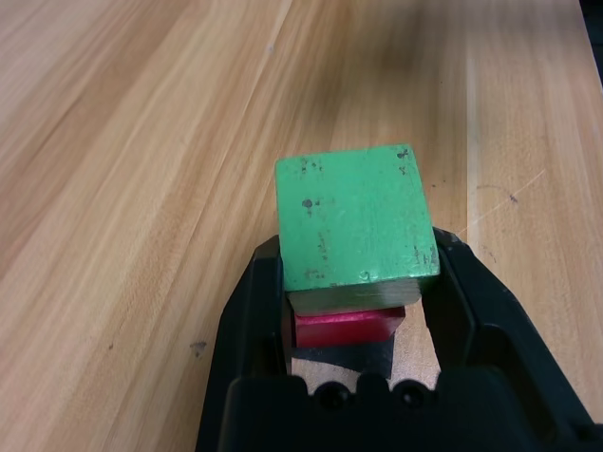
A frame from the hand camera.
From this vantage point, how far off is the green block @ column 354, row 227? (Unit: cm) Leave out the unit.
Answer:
10.5
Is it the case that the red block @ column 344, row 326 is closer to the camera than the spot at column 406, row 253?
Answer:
No.
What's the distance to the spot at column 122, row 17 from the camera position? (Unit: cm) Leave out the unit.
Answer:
27.2
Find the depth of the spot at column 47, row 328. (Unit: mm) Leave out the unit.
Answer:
163
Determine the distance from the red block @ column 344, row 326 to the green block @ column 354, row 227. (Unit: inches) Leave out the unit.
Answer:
1.7
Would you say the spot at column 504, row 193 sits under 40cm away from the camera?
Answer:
Yes.
